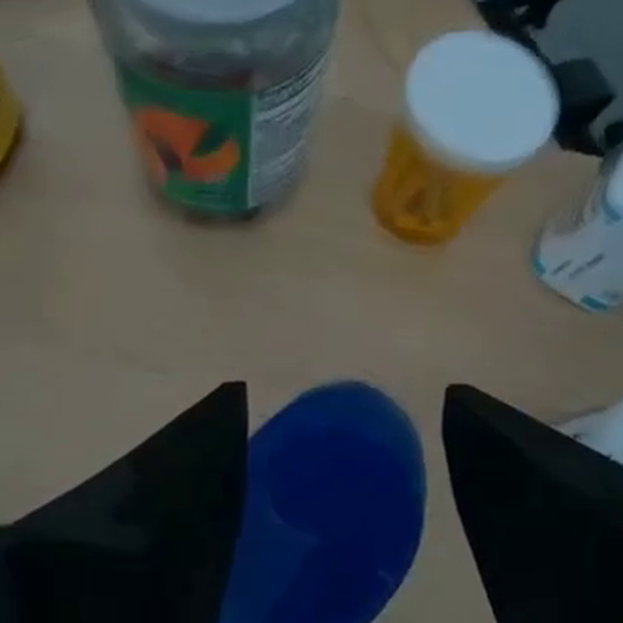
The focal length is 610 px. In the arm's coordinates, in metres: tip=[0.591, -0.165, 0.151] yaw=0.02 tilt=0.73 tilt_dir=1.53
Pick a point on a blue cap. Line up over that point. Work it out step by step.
Blue cap: at (341, 435)
Going straight down, the gripper lands at: (347, 429)
Error right in the image ≈ -0.001 m
Error up in the image ≈ -0.001 m
Image right, in the arm's axes = (cos(yaw), sin(yaw)) = (cos(0.02), sin(0.02)) = (1.000, 0.020)
Image up, in the arm's axes = (-sin(yaw), cos(yaw)) = (-0.020, 1.000)
Move = error right × image right + error up × image up = -0.001 × (1.000, 0.020) + (-0.001) × (-0.020, 1.000) = (-0.001, -0.001) m
New position = tip + move = (0.591, -0.165) + (-0.001, -0.001) = (0.590, -0.166) m
Distance to move = √((-0.001)² + (-0.001)²) = 0.001 m
Lined up to begin with (within 0.02 m)? 0.001 < 0.02, so yes
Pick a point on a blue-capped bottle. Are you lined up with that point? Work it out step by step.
Blue-capped bottle: at (334, 503)
Going straight down, the gripper lands at: (347, 429)
Error right in the image ≈ -0.003 m
Error up in the image ≈ -0.014 m
Image right, in the arm's axes = (cos(yaw), sin(yaw)) = (cos(0.02), sin(0.02)) = (1.000, 0.020)
Image up, in the arm's axes = (-sin(yaw), cos(yaw)) = (-0.020, 1.000)
Move = error right × image right + error up × image up = -0.003 × (1.000, 0.020) + (-0.014) × (-0.020, 1.000) = (-0.003, -0.014) m
New position = tip + move = (0.591, -0.165) + (-0.003, -0.014) = (0.588, -0.179) m
Distance to move = √((-0.003)² + (-0.014)²) = 0.014 m
Lined up (within 0.02 m)? 0.014 < 0.02, so yes
